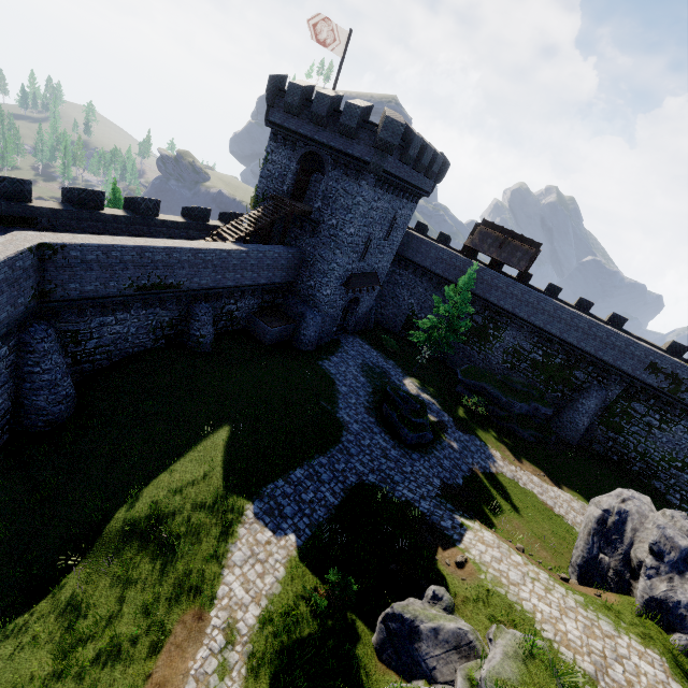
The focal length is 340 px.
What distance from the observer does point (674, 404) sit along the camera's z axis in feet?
91.7

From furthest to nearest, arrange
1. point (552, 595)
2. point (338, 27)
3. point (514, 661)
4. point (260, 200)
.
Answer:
1. point (260, 200)
2. point (338, 27)
3. point (552, 595)
4. point (514, 661)

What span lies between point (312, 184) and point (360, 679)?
3199 centimetres

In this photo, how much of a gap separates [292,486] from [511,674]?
10009 mm

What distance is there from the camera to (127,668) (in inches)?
392

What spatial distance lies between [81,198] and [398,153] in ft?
61.2

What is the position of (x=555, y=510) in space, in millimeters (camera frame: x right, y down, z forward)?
(13500, 10614, 21984)

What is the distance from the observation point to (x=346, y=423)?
21.4m

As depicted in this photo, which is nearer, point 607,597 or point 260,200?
point 607,597

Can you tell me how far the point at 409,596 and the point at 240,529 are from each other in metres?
6.94

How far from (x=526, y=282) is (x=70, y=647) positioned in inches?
1560

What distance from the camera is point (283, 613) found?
11.3 metres

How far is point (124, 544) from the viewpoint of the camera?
1264 cm

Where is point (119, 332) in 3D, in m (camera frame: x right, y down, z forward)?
(-12.14, -0.61, 18.62)

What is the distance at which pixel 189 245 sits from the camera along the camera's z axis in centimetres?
1881

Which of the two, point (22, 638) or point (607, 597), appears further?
point (607, 597)

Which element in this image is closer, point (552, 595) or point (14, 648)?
point (14, 648)

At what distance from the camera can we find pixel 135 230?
65.3 feet

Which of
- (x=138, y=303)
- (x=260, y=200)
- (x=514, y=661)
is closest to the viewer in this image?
(x=514, y=661)

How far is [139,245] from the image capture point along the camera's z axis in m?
16.4

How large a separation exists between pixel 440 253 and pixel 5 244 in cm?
3192

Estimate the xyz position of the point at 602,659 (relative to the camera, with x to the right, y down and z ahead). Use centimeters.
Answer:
(796, 972, 1059)

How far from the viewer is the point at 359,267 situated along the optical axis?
94.4 ft
